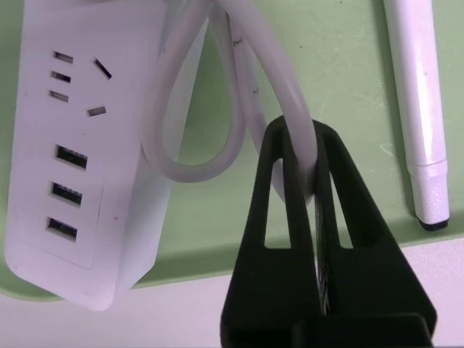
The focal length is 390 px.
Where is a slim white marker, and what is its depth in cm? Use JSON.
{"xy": [416, 80], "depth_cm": 15.4}
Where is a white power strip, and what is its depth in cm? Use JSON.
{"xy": [64, 164], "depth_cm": 16.6}
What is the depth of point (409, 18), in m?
0.145
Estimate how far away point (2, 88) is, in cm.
15.3
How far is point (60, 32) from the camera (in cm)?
15.3
